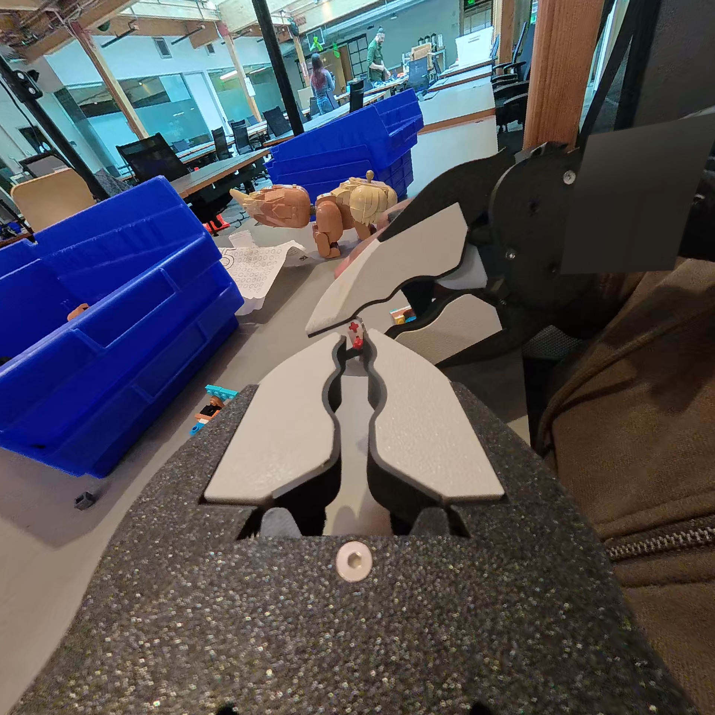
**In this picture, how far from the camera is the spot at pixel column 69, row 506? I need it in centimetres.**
21.7

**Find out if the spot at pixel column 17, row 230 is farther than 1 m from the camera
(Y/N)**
Y

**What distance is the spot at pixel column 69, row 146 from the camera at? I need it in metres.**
0.590

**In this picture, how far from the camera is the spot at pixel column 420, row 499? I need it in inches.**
2.6

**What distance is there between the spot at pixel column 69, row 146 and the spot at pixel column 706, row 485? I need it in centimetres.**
95.7

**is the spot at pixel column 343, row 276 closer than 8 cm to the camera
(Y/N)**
N

